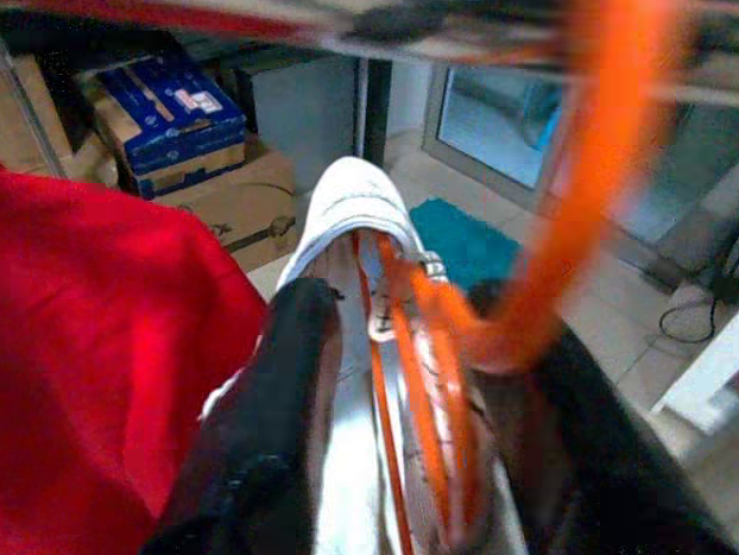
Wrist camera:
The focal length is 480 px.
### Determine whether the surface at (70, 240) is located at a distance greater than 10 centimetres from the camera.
yes

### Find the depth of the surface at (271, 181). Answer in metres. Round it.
1.11 metres

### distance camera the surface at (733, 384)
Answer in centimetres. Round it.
91 centimetres

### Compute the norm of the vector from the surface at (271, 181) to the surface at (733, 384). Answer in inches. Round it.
41 inches

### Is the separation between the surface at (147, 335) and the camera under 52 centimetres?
yes

